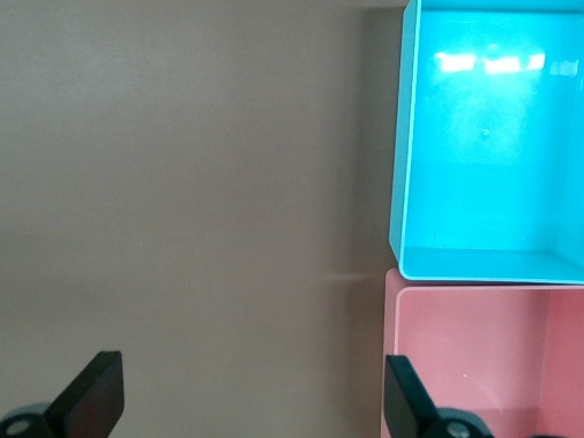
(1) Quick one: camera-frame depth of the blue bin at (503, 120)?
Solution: 0.553 m
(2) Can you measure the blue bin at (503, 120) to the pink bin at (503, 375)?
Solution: 0.345 m
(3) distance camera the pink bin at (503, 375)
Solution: 0.619 m
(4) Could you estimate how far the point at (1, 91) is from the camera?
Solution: 0.545 m
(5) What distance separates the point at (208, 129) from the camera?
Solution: 0.555 m
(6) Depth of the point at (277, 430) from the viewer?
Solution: 0.635 m
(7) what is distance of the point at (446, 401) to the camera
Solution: 0.626 m
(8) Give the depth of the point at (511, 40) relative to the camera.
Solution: 0.535 m
